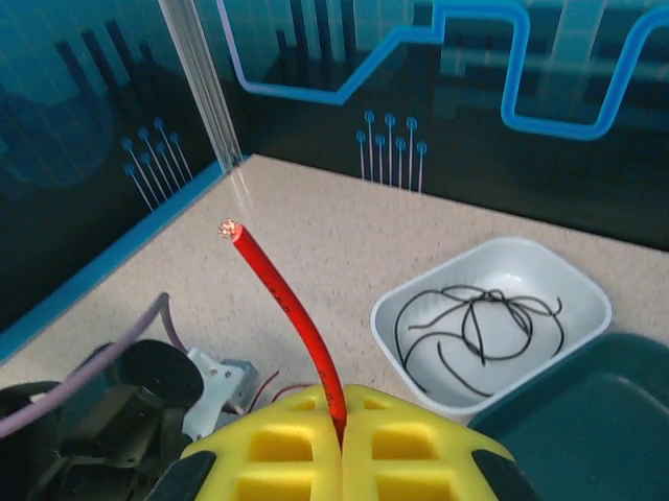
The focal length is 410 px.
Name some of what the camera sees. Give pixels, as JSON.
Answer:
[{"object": "red cable", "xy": [287, 303]}]

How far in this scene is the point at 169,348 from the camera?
28.6cm

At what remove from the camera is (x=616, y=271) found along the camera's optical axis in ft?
1.771

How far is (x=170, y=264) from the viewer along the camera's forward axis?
653mm

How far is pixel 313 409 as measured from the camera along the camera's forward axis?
79 mm

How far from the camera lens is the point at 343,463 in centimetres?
6.2

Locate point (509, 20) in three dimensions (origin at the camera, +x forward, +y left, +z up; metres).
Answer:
(0.480, -0.206, 0.278)

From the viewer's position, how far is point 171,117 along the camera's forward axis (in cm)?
75.6

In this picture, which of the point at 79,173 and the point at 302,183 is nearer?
the point at 79,173

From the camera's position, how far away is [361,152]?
0.719 meters

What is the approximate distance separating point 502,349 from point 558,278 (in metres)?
0.111

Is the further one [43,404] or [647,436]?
[647,436]

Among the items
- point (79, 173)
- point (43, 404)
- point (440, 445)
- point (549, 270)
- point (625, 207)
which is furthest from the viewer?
point (79, 173)

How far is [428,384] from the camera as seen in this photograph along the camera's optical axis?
18.04 inches

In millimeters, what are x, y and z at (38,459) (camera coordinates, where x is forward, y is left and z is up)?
(232, 171, -118)

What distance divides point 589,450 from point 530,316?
15.8 cm

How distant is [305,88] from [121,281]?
0.435 m

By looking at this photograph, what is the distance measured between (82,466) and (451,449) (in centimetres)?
27.0
